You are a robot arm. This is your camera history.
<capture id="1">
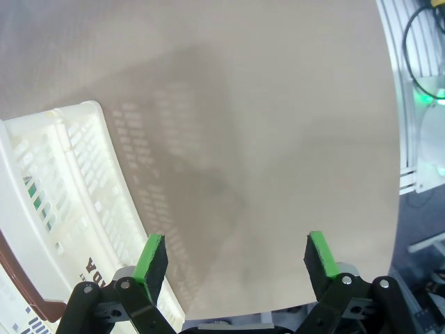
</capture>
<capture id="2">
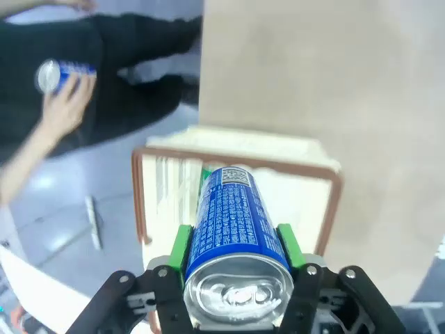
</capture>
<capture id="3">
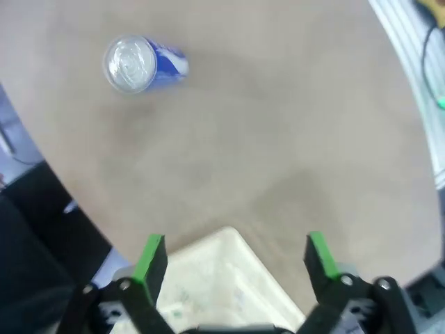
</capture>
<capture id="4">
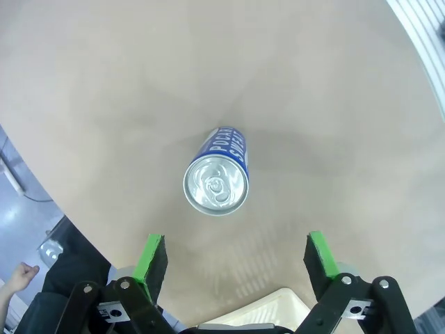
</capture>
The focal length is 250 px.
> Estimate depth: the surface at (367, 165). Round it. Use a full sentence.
Seen from the camera, the surface at (367, 165) lies at a depth of 12 in.
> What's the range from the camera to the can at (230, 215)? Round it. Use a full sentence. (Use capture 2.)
Along the camera's viewing axis, the can at (230, 215) is 5 in out.
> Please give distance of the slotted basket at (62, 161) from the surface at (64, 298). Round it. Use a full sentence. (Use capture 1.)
The actual distance between the slotted basket at (62, 161) and the surface at (64, 298) is close to 5 in.
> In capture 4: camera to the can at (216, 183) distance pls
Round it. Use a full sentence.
The can at (216, 183) appears at a camera distance of 8 in.
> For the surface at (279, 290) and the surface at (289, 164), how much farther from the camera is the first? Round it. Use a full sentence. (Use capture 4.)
The depth of the surface at (279, 290) exceeds that of the surface at (289, 164) by 3 in.
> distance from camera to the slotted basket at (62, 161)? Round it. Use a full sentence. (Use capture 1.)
The slotted basket at (62, 161) is at a depth of 8 in.
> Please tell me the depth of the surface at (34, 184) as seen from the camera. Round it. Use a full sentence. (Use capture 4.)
As far as I can tell, the surface at (34, 184) is 55 in from the camera.
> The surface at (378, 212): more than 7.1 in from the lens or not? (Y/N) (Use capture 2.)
Y.
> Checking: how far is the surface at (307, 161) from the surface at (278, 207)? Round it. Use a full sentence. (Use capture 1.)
A string stretched from the surface at (307, 161) to the surface at (278, 207) would measure 3 in.
